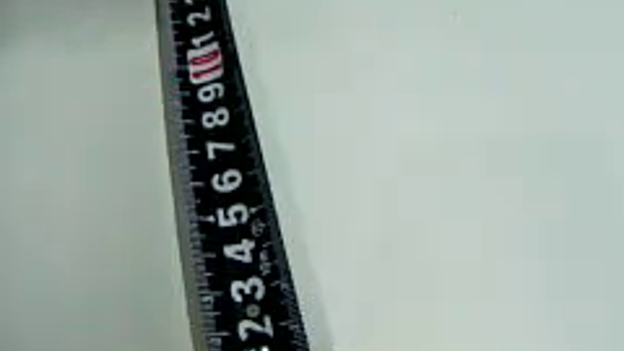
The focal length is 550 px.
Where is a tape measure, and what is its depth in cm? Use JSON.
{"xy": [245, 315], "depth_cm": 12.0}
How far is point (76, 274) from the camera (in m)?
0.14
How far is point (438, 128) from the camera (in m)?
0.16
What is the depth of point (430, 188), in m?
0.15
